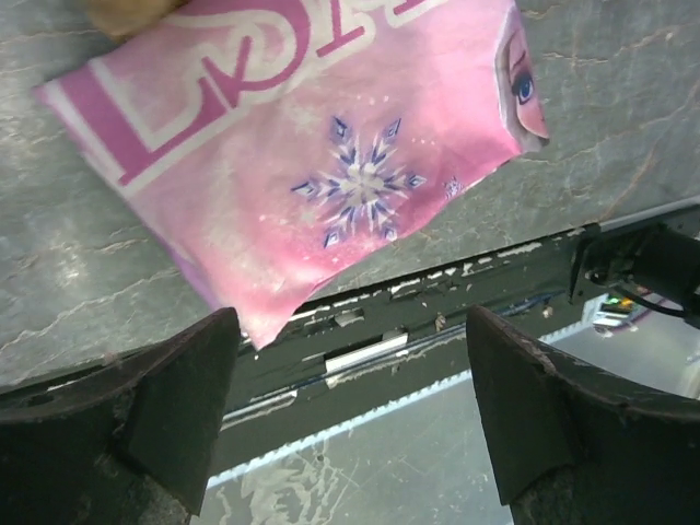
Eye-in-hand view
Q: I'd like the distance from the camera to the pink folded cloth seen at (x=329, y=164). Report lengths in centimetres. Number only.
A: 19.1
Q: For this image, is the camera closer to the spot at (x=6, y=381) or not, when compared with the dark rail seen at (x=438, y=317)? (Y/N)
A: Y
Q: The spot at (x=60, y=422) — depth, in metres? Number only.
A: 0.063
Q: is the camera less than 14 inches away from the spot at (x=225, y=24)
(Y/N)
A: Y
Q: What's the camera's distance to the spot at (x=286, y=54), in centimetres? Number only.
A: 17.0
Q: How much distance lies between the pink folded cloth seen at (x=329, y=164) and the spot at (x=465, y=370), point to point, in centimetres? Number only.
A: 26.9
